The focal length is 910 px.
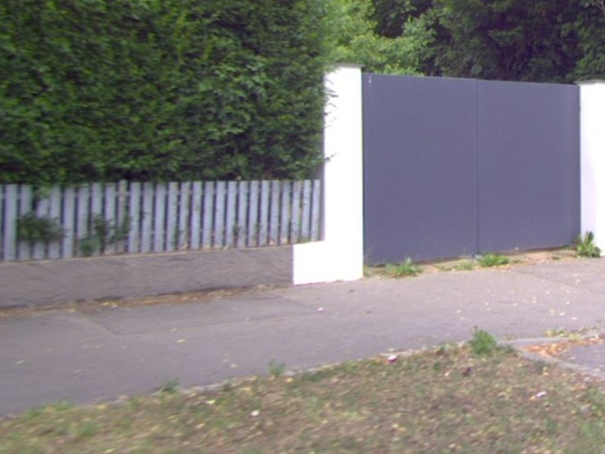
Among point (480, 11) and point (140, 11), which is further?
point (480, 11)

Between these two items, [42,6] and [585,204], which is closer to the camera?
[42,6]

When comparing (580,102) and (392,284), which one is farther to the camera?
(580,102)

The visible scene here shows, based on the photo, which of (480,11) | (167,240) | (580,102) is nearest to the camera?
(167,240)

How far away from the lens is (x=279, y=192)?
8.77 meters

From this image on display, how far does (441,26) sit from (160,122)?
10900 mm

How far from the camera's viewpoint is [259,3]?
8219mm

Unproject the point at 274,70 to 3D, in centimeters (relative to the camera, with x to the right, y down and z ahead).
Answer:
(-24, -136, 840)

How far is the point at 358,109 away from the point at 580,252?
3589 mm

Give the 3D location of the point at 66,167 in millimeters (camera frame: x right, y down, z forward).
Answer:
(-1844, -480, 7882)

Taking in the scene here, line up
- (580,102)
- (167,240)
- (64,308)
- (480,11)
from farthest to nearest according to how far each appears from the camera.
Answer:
(480,11) → (580,102) → (167,240) → (64,308)

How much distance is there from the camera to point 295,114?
28.0 feet

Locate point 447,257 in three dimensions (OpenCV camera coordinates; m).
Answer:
(1.63, 0.34, 10.19)

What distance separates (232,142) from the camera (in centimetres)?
848

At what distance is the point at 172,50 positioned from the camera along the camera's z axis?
811cm

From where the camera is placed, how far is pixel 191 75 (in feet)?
26.5

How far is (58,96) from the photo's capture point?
763cm

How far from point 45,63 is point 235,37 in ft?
5.24

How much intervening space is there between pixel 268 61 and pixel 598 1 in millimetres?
7932

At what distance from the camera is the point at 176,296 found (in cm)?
824

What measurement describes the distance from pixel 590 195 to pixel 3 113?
6.79m

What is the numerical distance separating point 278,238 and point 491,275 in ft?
7.23

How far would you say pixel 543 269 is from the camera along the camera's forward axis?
378 inches
